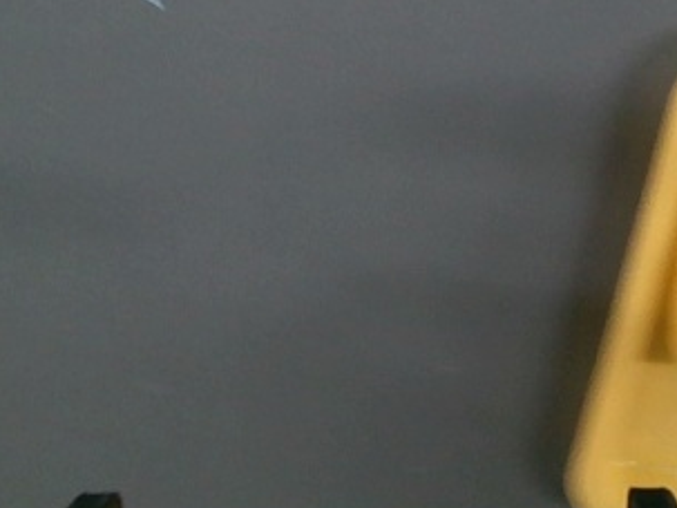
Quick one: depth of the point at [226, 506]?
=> 49.7 cm.
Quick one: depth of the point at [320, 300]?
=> 44.2 cm.
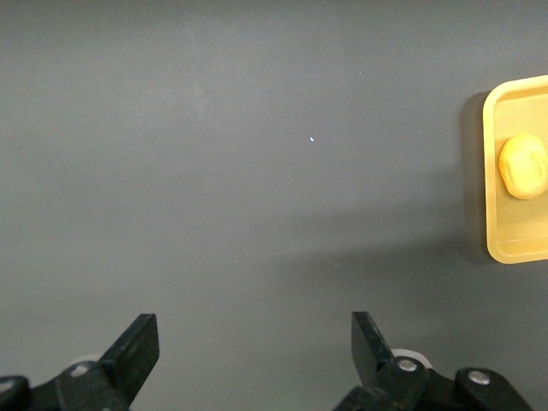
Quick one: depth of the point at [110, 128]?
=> 49.6 cm.
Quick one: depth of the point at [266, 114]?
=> 48.6 cm.
